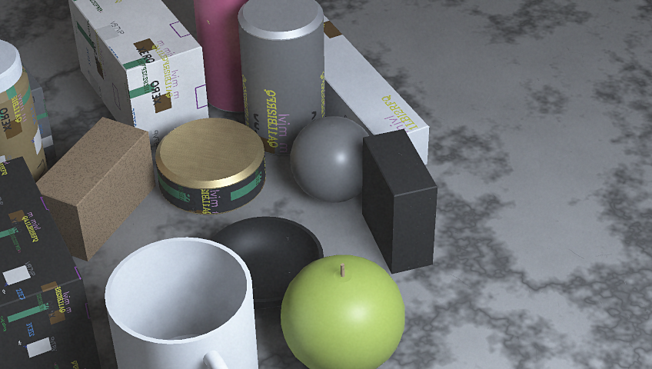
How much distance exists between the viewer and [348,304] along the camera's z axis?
2.548ft

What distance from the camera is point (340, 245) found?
3.017 ft

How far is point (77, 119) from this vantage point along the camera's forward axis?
103.8 centimetres

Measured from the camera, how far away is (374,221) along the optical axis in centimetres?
91.0

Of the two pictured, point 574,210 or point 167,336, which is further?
point 574,210

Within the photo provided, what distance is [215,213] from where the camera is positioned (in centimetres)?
94.1

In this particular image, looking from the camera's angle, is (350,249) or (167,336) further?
(350,249)

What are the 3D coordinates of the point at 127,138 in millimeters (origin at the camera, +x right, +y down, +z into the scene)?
(-151, -35, 928)

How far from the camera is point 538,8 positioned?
1156 mm

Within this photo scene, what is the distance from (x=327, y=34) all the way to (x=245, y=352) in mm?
378

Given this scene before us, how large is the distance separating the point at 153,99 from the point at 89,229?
0.445 ft

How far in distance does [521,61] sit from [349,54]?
0.17m

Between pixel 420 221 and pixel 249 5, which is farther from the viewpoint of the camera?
pixel 249 5

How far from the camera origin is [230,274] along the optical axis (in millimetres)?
794

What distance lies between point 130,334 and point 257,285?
16.9 centimetres

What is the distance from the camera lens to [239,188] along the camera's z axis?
0.93 metres

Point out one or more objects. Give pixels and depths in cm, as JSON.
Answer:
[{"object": "can", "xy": [211, 166], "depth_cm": 93.6}]

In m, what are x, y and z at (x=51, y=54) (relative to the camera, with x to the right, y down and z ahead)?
(-0.250, -0.118, 1.110)
